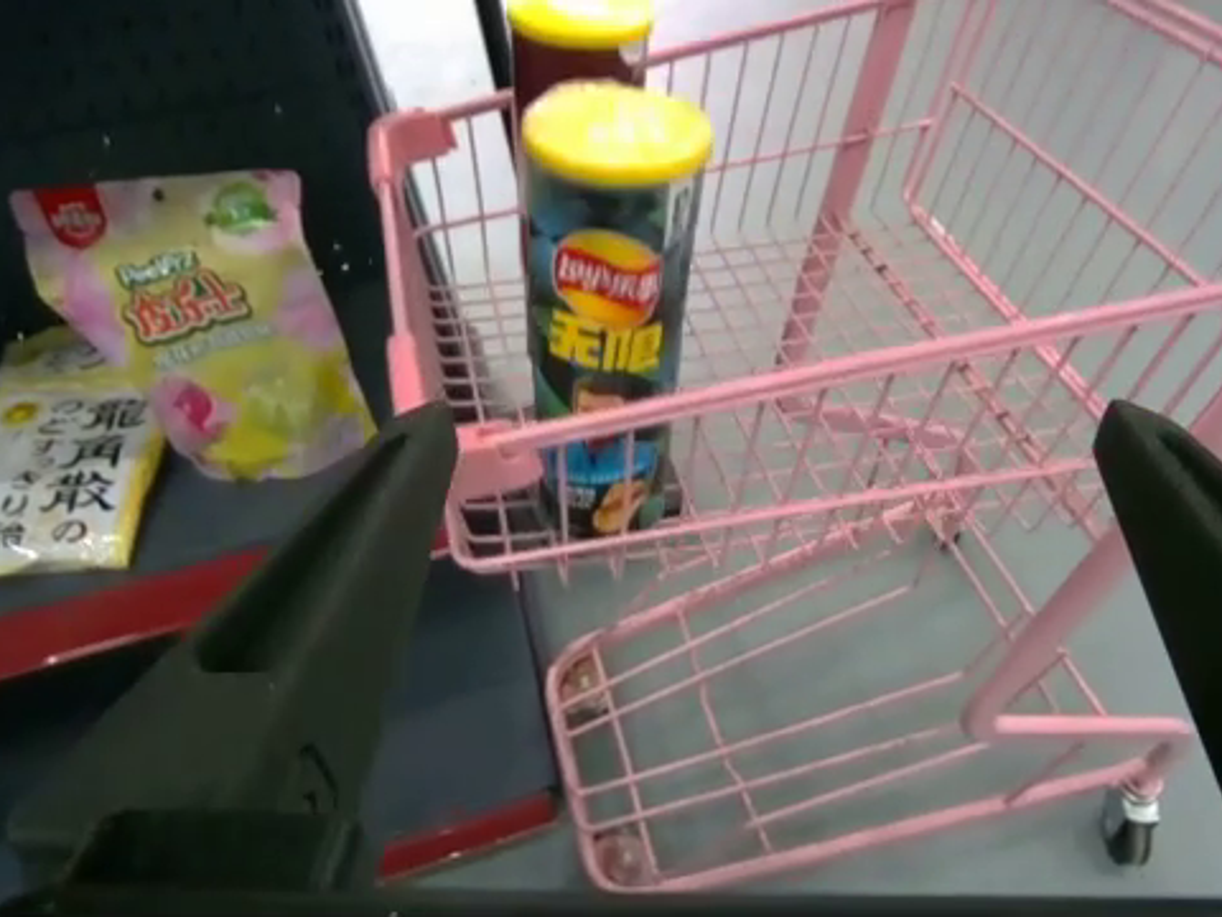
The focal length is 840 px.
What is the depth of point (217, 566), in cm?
56.2
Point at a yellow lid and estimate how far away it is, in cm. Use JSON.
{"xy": [617, 136], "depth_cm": 28.3}
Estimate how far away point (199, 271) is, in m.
0.51
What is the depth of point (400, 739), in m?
0.88
